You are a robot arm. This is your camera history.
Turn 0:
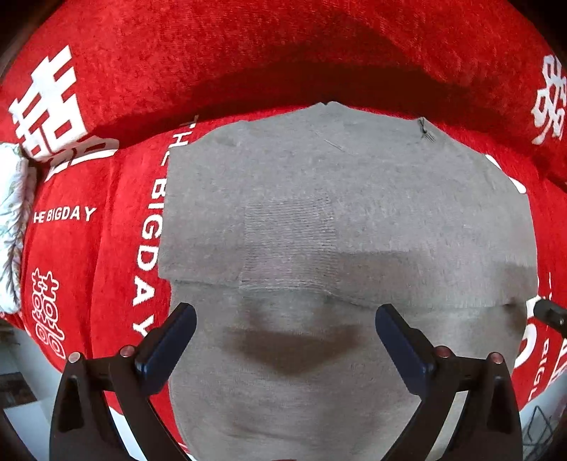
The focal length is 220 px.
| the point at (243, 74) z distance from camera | 19.1 cm |
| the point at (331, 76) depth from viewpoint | 19.1 cm |
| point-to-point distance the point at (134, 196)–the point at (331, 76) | 28.7 cm |
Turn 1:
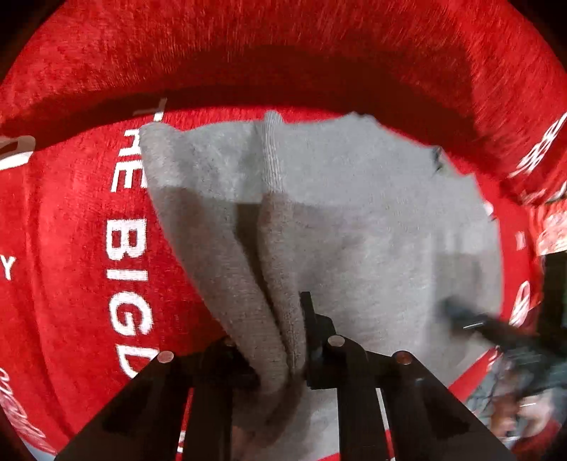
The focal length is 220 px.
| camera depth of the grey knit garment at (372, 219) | 14.9 cm |
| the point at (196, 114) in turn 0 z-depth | 25.5 cm |
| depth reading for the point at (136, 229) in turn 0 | 22.0 cm |
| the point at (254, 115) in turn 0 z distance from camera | 25.2 cm |
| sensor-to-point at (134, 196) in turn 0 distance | 23.8 cm |
